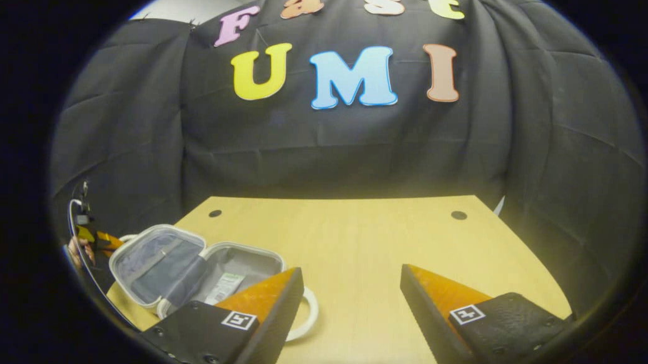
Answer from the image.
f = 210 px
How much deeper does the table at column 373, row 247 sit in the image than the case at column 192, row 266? 15 cm
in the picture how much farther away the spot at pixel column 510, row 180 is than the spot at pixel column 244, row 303 55 cm
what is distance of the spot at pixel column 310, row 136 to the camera 82 cm
